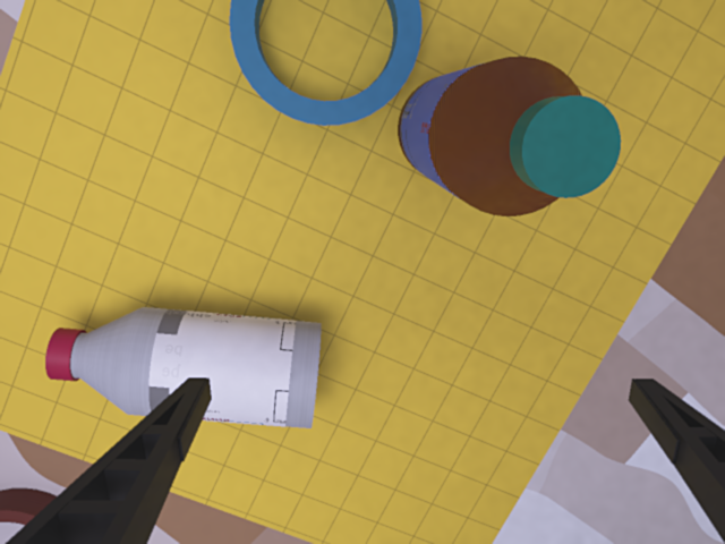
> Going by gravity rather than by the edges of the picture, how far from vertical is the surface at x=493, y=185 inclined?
25 degrees
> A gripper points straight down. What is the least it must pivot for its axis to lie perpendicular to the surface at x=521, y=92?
65 degrees
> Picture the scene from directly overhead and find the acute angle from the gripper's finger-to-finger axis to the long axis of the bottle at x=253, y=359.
7 degrees
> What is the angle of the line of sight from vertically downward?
15 degrees
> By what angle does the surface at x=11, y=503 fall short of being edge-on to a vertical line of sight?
0 degrees
